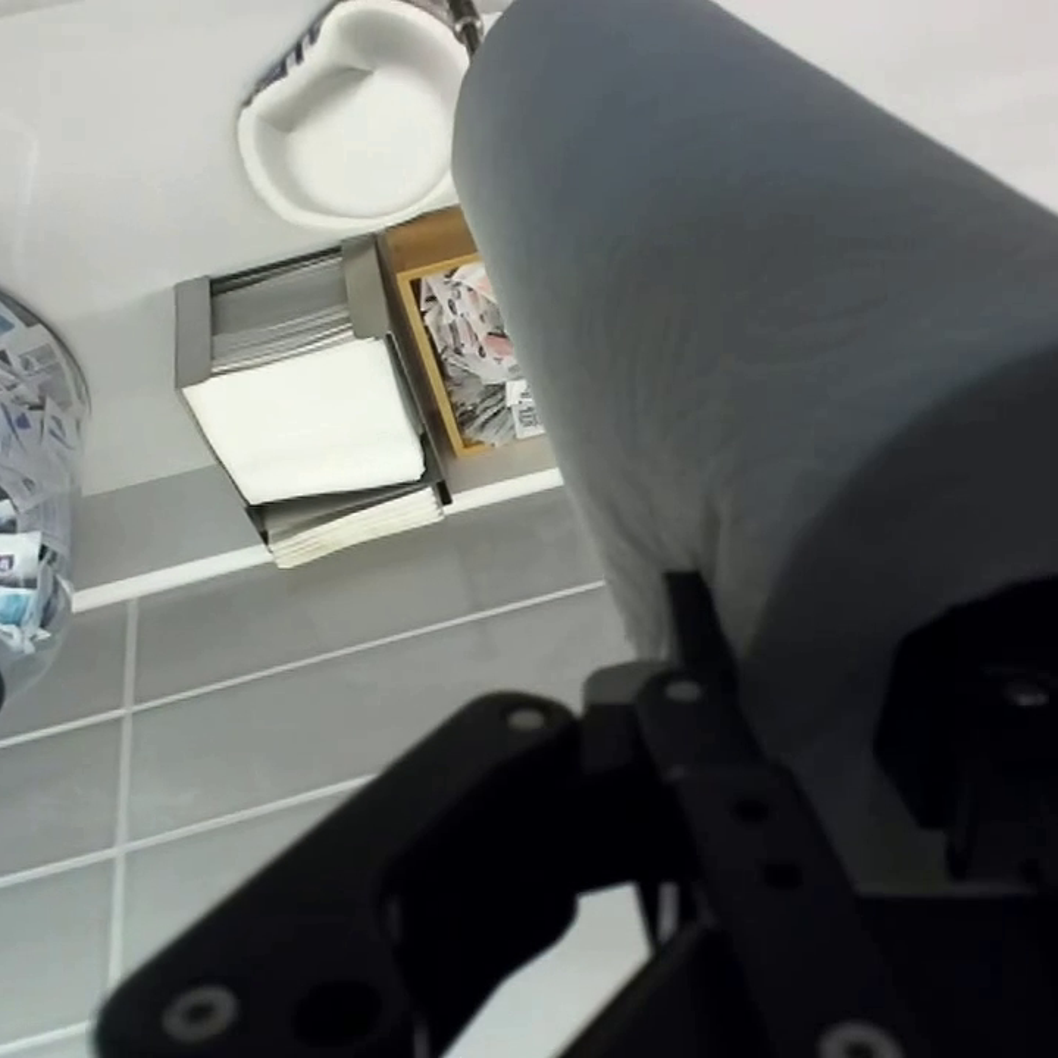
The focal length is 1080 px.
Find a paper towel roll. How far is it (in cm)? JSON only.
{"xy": [895, 409], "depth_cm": 12.3}
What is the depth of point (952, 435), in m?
0.123
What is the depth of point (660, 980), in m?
0.086
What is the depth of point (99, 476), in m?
0.834
